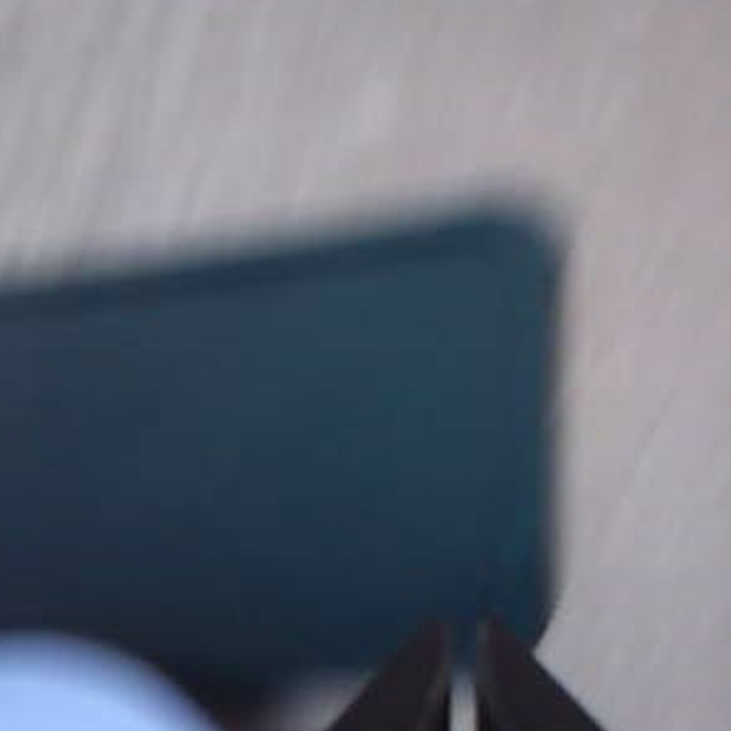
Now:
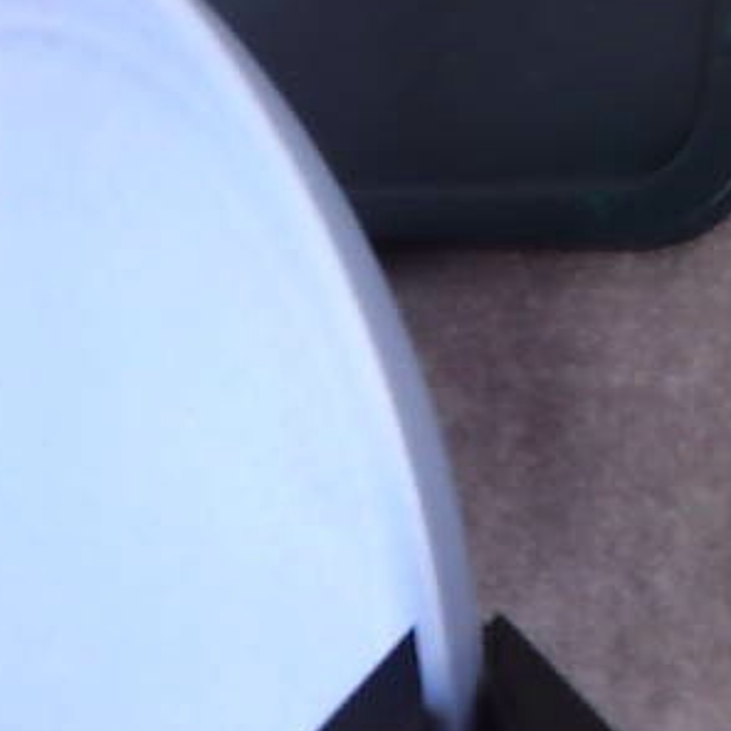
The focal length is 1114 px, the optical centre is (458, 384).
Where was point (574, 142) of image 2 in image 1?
[408, 603]
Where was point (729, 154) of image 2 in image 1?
[519, 613]
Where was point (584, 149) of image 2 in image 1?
[416, 608]
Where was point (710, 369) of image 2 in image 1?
out of view
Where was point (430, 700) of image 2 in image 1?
on the gripper
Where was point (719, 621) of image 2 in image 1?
out of view
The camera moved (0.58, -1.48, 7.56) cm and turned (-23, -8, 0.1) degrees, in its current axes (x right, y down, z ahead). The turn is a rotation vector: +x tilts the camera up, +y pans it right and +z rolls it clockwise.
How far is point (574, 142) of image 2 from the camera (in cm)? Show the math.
Match in image 1: (408, 603)
Lens distortion: small
Without the rotation = (408, 603) rotated by (23, 8, -0.1) degrees = (566, 149)
Shift in x = 566 - 574 = -8 px, too small to triangulate
Depth: about 22.1 cm
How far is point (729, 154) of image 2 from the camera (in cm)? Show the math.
Match in image 1: (519, 613)
Lens distortion: small
Without the rotation = (519, 613) rotated by (23, 8, -0.1) degrees = (679, 159)
Shift in x = 679 - 729 = -50 px
Pixels from centre = 679 - 458 = 221 px
Depth = (focal length * move right - pixels from centre * move ahead) / shift = (1114 * 0.58 - 221 * 7.56) / (-50) = (646.12 - 1670.76) / (-50) = -1024.64 / (-50) = 20.5 cm
